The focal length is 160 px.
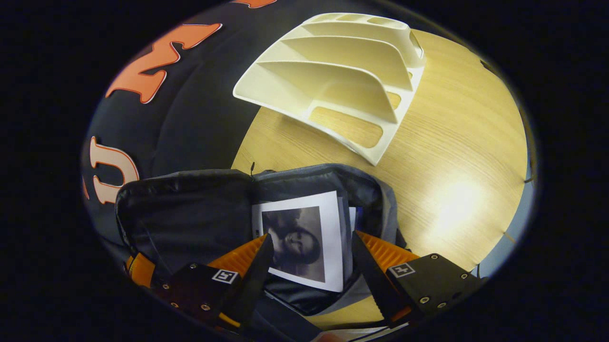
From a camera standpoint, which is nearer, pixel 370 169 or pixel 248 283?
pixel 248 283

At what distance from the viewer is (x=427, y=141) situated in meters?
0.178

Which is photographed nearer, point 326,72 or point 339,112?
point 326,72

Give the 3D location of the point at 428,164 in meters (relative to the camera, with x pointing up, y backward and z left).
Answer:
(0.019, -0.176, -0.188)

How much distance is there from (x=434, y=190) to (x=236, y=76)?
2.119ft

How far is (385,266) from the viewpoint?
0.232ft

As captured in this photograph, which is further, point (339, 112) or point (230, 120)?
point (230, 120)

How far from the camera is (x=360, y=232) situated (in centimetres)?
13.6

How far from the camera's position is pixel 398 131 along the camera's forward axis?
8.39 inches

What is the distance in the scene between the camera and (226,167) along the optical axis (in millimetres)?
600

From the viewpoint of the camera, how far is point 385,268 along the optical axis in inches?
2.73

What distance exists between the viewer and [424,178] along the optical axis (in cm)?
17.9

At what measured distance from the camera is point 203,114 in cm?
39.6

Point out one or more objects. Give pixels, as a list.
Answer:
- open schoolbag (190, 213)
- bookshelf (333, 71)
- book (304, 237)

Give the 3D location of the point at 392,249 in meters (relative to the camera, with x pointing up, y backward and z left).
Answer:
(-0.067, -0.091, -0.068)

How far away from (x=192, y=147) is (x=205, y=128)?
90mm

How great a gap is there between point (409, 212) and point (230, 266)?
0.238 metres

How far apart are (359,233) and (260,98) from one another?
30.5cm
